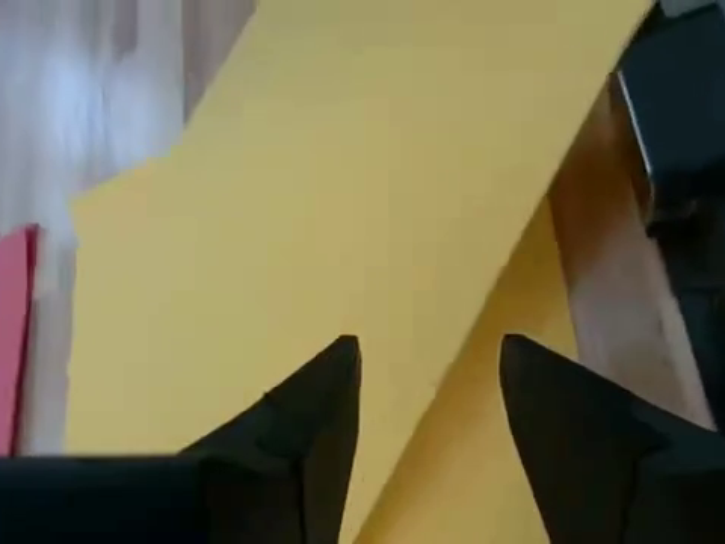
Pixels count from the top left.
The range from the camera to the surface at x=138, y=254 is 12.2 in.
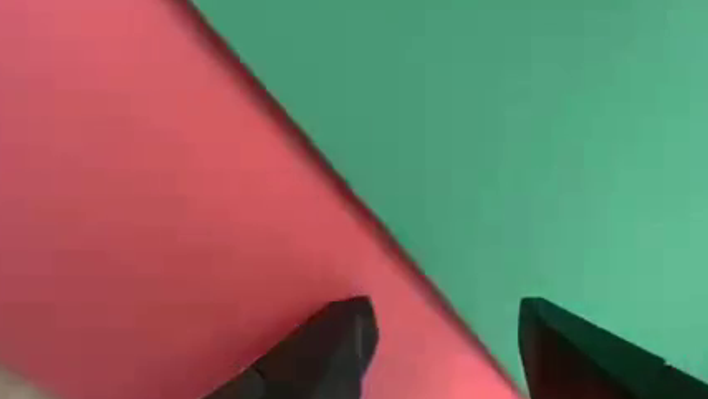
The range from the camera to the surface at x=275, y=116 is 3.7 in.
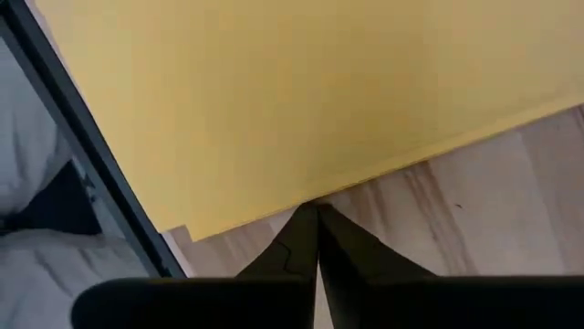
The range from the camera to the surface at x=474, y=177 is 3.5 in.
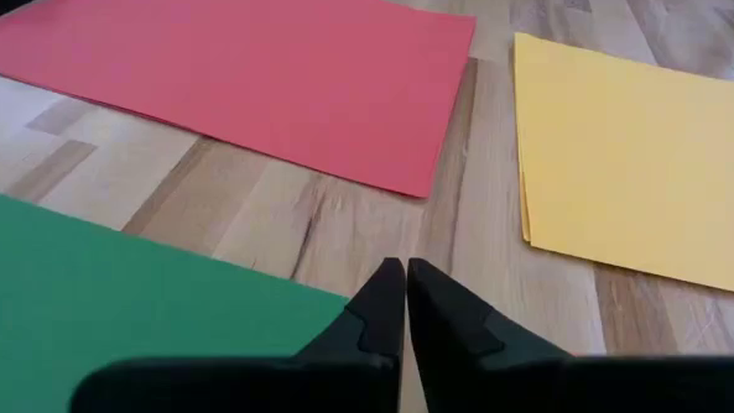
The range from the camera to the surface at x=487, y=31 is 13.7 in.
